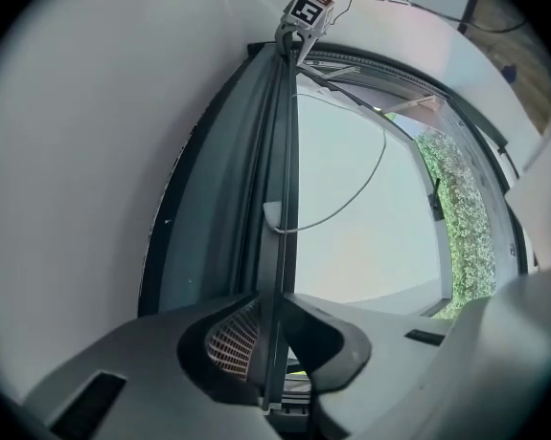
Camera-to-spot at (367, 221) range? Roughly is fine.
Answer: approx. 32 centimeters
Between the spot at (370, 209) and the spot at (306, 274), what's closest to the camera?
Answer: the spot at (306, 274)
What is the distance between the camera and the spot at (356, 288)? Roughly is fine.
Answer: approx. 26 centimeters
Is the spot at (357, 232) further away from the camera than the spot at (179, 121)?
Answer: yes
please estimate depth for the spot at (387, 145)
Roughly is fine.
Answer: approx. 47 centimeters
